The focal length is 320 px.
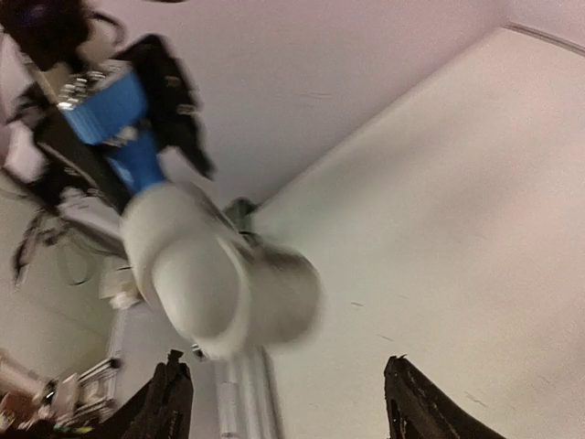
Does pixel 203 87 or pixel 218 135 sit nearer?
pixel 203 87

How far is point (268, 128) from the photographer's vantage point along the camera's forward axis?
593 millimetres

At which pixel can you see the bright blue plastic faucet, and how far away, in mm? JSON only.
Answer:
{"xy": [114, 119], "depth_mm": 121}

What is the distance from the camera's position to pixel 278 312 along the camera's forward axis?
84 mm

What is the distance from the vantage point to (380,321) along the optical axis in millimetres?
356

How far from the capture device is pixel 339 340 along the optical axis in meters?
0.377

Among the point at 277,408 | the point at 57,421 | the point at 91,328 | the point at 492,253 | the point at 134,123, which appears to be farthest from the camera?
the point at 91,328

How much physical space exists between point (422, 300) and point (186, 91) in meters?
0.321

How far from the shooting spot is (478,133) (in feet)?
1.314

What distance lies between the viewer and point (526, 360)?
0.219m

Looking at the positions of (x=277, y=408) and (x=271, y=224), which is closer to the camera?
(x=277, y=408)

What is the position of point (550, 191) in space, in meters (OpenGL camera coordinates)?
(0.315, 0.034, -0.282)

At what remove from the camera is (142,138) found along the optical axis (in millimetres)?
132

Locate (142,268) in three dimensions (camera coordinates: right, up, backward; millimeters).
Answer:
(-42, -14, -84)

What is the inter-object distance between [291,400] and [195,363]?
22.8 centimetres

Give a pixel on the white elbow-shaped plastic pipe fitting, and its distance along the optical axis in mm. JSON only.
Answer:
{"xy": [219, 283], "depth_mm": 79}

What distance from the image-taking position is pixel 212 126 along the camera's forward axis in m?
0.572

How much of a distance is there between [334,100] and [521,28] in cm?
45.6

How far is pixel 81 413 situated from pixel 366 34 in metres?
1.189
